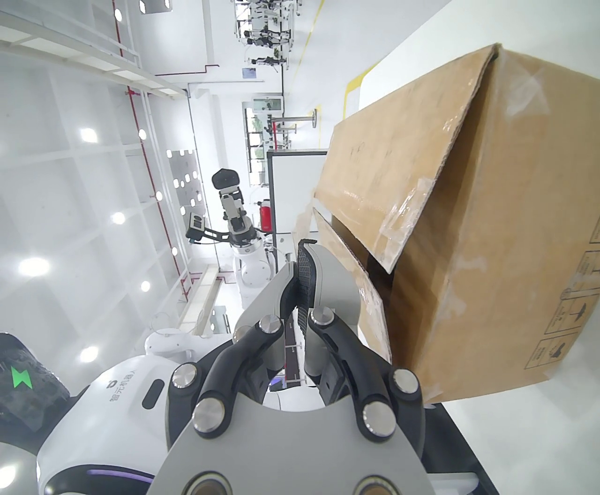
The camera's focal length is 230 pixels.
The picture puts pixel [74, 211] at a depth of 3.6 meters.
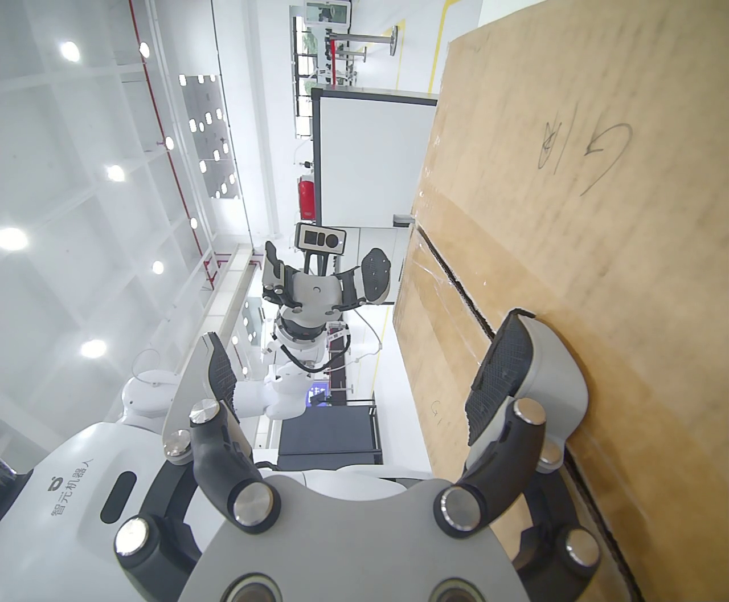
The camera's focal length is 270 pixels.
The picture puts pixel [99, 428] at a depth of 0.4 meters.
